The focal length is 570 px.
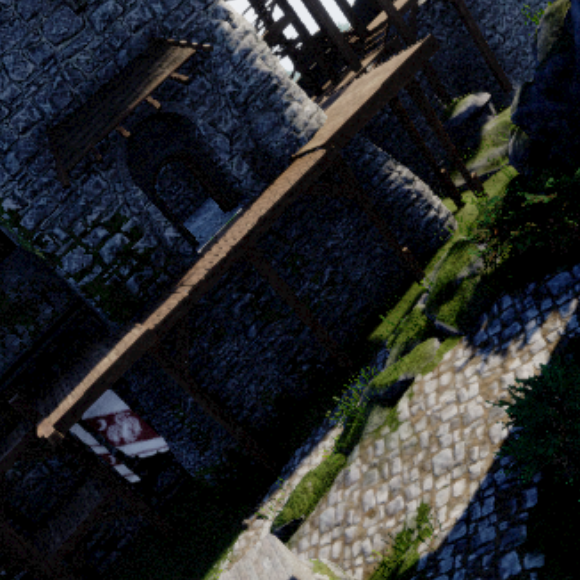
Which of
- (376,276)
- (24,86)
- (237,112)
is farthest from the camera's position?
(376,276)

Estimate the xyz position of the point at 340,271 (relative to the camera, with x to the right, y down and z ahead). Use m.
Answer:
(1.67, -0.52, 20.55)

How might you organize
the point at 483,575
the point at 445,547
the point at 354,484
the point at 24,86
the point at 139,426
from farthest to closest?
the point at 24,86
the point at 139,426
the point at 354,484
the point at 445,547
the point at 483,575

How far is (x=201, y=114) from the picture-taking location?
19.0m

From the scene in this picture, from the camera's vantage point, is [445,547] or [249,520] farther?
[249,520]

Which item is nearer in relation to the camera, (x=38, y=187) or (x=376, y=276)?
(x=38, y=187)

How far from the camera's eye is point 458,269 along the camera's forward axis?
13.3 m

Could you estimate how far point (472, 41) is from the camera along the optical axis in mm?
28618

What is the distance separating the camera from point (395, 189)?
21.0m

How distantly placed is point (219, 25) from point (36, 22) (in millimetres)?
5643

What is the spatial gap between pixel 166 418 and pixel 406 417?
8.76 m

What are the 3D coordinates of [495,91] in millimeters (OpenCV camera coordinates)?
(8984, -8633, 28203)

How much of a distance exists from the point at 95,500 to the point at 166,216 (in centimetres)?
963

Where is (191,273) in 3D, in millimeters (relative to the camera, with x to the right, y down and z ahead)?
(-3099, -441, 17463)

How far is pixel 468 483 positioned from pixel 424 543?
3.95 feet

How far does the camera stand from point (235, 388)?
18562mm

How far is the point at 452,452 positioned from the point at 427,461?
536mm

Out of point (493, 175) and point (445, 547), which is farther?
point (493, 175)

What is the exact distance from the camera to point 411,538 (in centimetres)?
934

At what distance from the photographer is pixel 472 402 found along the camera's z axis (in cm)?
1054

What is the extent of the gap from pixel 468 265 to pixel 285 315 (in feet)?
24.8

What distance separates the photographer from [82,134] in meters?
16.9

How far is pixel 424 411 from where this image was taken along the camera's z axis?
11.3 metres
